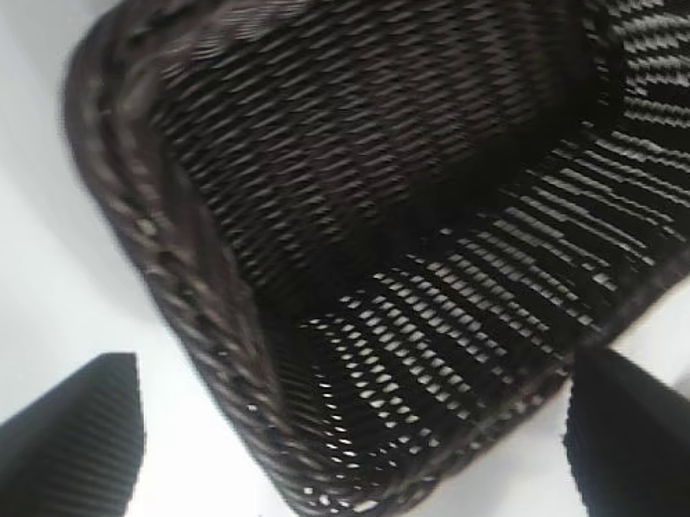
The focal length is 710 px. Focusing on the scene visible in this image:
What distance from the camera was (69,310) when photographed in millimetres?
296

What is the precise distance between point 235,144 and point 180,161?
0.03 meters

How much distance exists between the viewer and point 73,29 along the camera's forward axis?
279mm

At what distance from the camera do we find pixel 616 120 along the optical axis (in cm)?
42.0

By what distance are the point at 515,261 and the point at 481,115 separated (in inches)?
3.17

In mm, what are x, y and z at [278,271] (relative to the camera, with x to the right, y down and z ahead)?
(-32, 6, 345)

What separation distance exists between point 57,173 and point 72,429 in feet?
0.70

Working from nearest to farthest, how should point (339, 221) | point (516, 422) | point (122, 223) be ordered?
1. point (122, 223)
2. point (516, 422)
3. point (339, 221)

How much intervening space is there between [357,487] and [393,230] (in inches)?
5.49

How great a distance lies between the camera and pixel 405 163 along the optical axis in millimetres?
361

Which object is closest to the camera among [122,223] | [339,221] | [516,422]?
[122,223]

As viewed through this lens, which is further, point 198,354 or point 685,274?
point 685,274

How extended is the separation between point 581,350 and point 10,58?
256mm

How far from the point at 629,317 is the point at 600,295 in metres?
0.02

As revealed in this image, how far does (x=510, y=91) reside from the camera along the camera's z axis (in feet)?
1.25

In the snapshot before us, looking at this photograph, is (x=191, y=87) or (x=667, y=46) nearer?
(x=191, y=87)

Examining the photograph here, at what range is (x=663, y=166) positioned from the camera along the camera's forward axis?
0.38 m

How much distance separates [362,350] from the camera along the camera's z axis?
34.4 cm

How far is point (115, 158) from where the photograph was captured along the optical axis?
8.24 inches

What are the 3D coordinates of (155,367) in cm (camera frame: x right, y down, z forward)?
(-8.3, 4.7, 31.7)

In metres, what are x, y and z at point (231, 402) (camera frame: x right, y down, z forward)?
(-0.038, 0.048, 0.242)

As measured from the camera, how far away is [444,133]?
36.8cm
